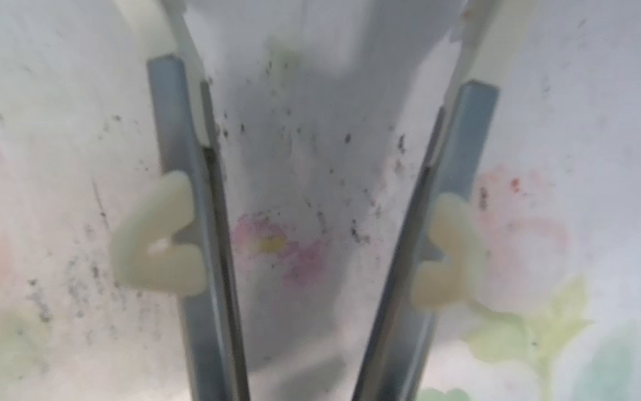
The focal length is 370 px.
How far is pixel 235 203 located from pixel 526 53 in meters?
0.08

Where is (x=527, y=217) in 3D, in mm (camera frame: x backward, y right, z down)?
(-113, 58, 5)

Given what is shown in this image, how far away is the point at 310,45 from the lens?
0.10m

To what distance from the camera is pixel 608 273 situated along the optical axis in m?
0.12

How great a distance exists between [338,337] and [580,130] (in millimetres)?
86

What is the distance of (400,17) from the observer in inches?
3.95

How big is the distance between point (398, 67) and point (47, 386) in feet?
0.42

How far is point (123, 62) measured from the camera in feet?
0.30

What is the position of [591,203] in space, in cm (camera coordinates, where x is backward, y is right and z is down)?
(-11.5, 7.7, 0.2)

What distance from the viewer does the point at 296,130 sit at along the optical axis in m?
0.10

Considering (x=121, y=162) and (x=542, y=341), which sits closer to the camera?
(x=121, y=162)

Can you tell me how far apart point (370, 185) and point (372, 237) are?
0.045ft

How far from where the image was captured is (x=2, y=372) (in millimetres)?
97

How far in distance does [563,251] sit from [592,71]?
46mm

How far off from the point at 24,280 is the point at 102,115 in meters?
0.05

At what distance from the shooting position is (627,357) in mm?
125

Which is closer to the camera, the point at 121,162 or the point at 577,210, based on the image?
the point at 121,162

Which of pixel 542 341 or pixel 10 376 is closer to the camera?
pixel 10 376

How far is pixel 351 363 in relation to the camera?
111mm

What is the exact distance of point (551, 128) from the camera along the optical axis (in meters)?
0.11

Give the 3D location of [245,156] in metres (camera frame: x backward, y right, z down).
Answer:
(-0.099, -0.020, -0.010)
